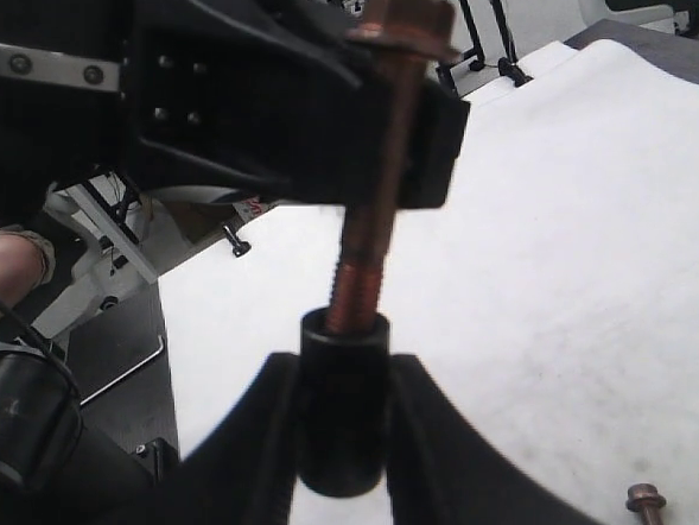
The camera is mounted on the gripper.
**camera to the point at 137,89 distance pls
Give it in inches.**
5.3

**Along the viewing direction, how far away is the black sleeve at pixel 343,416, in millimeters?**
107

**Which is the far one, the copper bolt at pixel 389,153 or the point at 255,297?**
point at 255,297

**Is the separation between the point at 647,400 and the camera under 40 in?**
yes

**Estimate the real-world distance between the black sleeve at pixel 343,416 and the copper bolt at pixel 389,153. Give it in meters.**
0.048

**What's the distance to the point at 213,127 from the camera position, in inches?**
5.5

